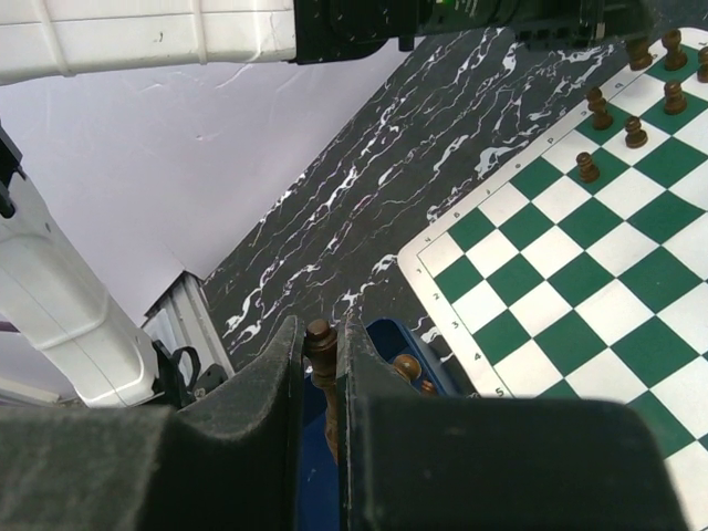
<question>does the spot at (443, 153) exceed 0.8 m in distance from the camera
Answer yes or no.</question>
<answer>No.</answer>
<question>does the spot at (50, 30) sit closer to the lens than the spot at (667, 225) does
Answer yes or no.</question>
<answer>Yes.</answer>
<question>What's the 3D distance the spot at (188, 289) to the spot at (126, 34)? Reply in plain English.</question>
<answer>Straight-line distance, the spot at (188, 289) to the spot at (126, 34): 0.510 m.</answer>
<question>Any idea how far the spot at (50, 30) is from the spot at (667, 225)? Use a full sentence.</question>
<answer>Taking depth into account, the spot at (50, 30) and the spot at (667, 225) are 0.404 m apart.</answer>
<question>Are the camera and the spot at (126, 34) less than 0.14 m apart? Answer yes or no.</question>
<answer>No.</answer>
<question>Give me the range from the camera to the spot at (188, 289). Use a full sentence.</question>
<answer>Judging by eye, the spot at (188, 289) is 0.713 m from the camera.</answer>
